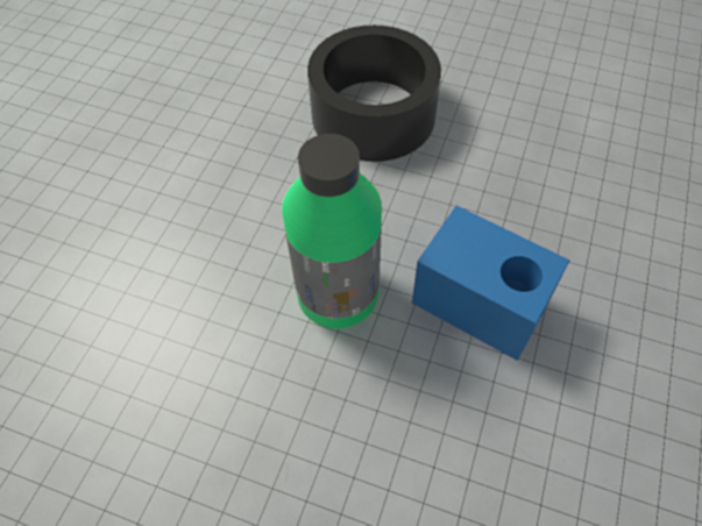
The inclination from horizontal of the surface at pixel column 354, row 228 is 62°.
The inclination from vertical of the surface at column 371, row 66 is 0°.
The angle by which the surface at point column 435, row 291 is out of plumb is 0°.
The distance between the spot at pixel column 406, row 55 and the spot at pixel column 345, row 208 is 22 centimeters.
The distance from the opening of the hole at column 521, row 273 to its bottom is 3 centimeters.
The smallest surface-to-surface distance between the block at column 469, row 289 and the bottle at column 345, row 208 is 2 centimeters.
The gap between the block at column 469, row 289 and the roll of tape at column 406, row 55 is 9 centimeters.
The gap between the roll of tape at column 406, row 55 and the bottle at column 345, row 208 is 9 centimeters.
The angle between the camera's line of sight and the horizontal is 58°.
